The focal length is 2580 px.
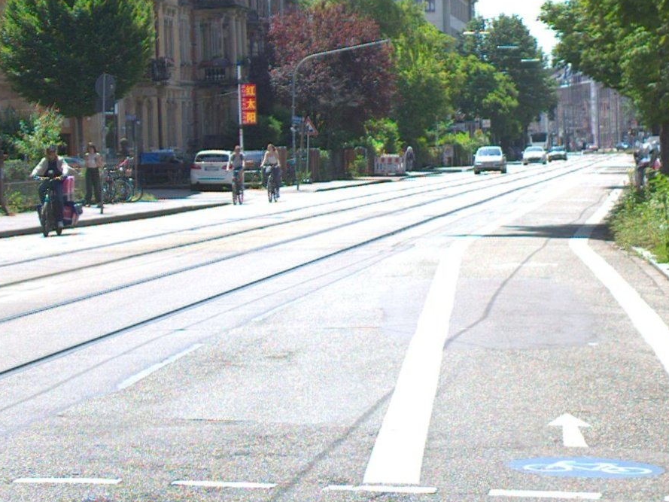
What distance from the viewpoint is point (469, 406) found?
14981 mm

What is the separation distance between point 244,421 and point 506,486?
9.85 ft

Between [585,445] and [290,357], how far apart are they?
5270mm

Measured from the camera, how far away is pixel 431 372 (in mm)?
17010

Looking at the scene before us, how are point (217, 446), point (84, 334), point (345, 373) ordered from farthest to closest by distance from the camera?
point (84, 334) > point (345, 373) > point (217, 446)

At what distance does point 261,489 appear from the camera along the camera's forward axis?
1163 cm

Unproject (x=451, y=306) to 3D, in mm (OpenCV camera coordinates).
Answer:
(1031, 485, 22809)

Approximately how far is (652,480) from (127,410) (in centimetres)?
420

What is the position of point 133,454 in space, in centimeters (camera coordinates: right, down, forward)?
(-101, 102, 1294)

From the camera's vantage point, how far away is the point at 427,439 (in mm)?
13492

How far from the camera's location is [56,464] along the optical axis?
12470mm

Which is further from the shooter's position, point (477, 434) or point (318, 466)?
point (477, 434)

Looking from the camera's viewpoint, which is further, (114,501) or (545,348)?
(545,348)

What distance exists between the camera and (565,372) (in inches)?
673

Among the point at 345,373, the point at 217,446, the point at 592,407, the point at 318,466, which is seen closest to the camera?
the point at 318,466

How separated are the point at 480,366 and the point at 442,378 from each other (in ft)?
3.45

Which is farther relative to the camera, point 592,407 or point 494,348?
point 494,348

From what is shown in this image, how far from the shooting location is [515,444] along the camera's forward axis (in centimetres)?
1340

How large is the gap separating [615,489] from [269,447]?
2.14 m

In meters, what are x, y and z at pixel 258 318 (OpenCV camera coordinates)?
(-0.65, 0.58, 22.10)

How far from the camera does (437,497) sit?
1145 cm

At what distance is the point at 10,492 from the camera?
11524 mm

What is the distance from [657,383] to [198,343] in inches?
166
